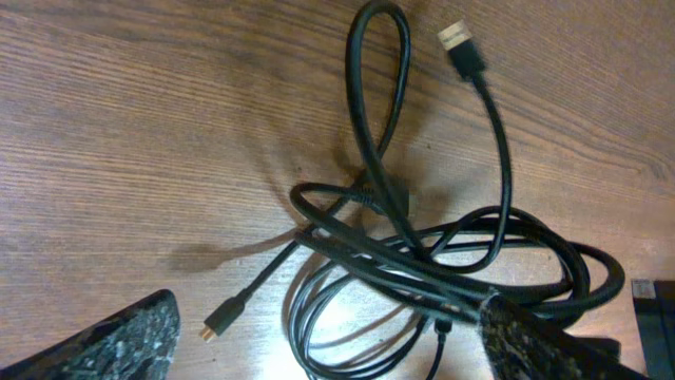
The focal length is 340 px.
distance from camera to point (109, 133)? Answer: Around 16.3 centimetres.
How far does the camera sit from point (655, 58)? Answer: It's about 30.0 centimetres away.
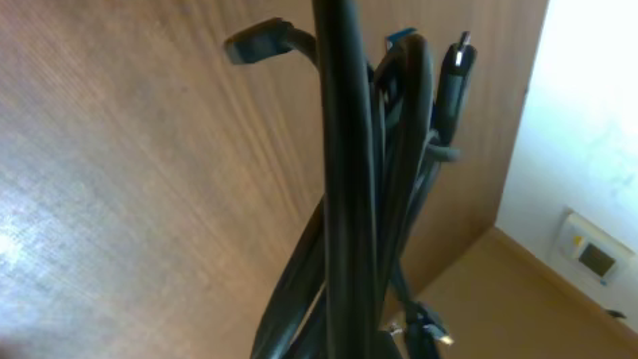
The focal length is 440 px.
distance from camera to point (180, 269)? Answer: Around 41.0 centimetres.
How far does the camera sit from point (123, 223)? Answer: It's about 34.2 centimetres away.
